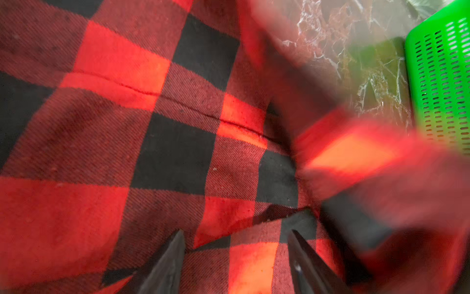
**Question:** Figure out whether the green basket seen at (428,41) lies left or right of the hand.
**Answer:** Right

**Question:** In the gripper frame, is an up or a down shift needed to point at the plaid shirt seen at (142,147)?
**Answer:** Up

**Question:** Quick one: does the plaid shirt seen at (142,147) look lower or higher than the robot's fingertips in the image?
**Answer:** Higher

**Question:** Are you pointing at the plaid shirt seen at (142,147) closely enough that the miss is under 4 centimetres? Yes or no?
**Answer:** No

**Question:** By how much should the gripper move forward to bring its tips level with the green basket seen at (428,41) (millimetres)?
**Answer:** 253 millimetres

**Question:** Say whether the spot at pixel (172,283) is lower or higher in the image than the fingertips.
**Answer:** Lower

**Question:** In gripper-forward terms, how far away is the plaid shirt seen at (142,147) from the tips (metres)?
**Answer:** 0.014 metres

